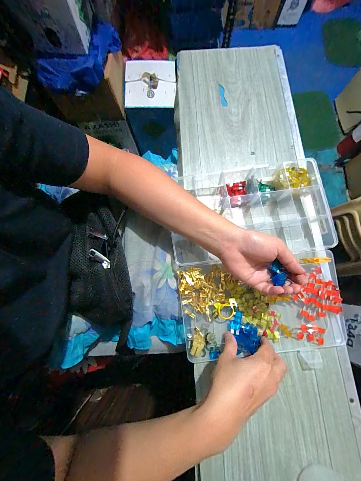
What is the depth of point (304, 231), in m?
0.303
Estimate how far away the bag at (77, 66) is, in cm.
69.7
